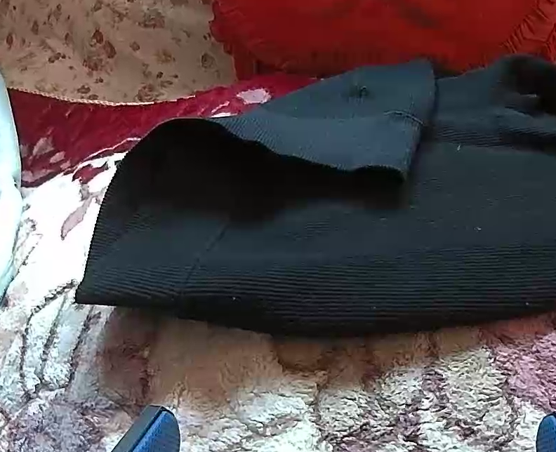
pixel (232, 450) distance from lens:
16.4 cm
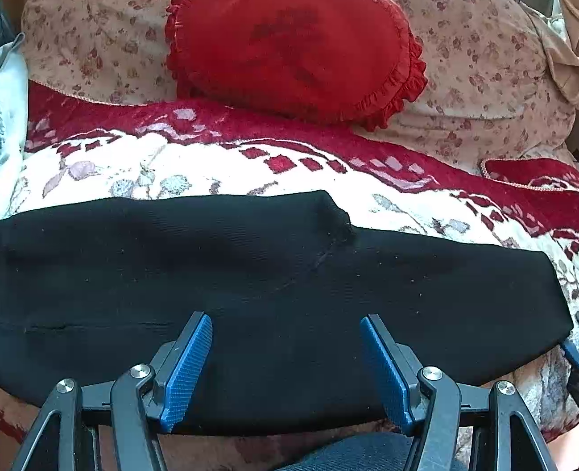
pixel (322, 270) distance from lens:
16.4 cm
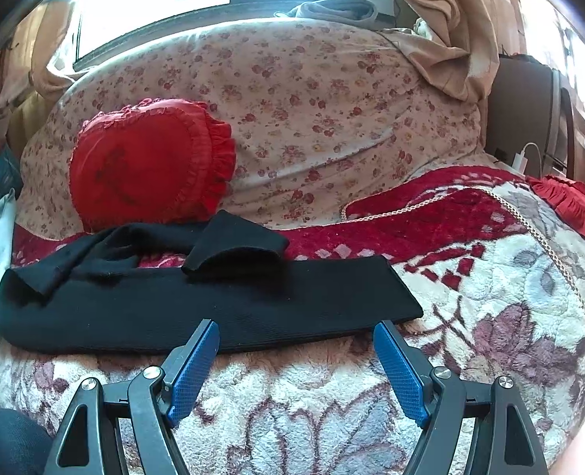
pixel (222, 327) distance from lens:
19.3 cm
